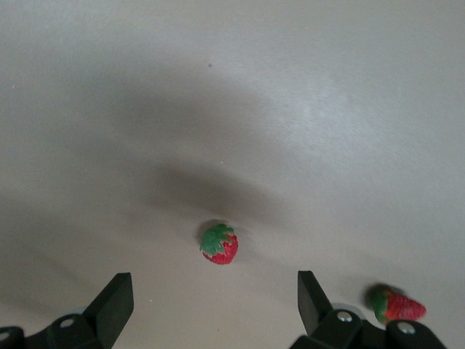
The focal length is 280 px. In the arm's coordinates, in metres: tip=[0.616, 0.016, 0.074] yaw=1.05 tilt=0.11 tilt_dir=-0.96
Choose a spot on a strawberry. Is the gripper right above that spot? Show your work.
Strawberry: at (219, 243)
Where the gripper would land: (224, 231)
Error right in the picture ≈ -0.004 m
Error up in the picture ≈ -0.007 m
Picture right, in the arm's axes = (cos(yaw), sin(yaw)) = (cos(1.05), sin(1.05)) = (0.498, 0.867)
Picture up, in the arm's axes = (-sin(yaw), cos(yaw)) = (-0.867, 0.498)
Move = error right × picture right + error up × picture up = -0.004 × (0.498, 0.867) + (-0.007) × (-0.867, 0.498) = (0.004, -0.007) m
Goal = tip + move = (0.616, 0.016) + (0.004, -0.007) = (0.620, 0.009) m
Distance to move = √(0.004² + (-0.007)²) = 0.008 m
Lined up (within 0.02 m)? 0.008 < 0.02, so yes
